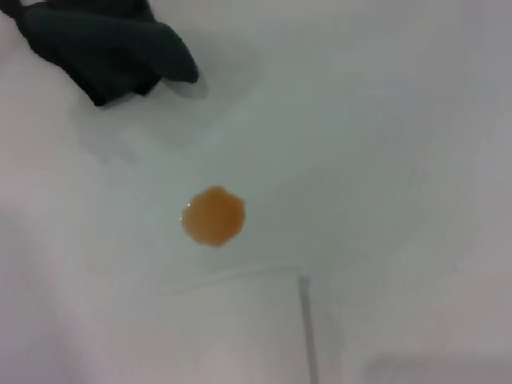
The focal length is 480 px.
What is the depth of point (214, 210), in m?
0.312
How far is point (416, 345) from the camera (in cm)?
28.8
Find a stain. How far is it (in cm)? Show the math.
Pixel: (214, 217)
Edges: (196, 242), (231, 193)
Span in the image = √((231 − 196)² + (242 − 193)²) = 60 px
Physical span ≈ 3.9 cm
Distance = focal length × physical span ÷ span in the image = 480 × 3.9 ÷ 60 = 31.2 cm
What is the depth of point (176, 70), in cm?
32.5
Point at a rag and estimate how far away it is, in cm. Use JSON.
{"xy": [105, 44], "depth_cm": 32.8}
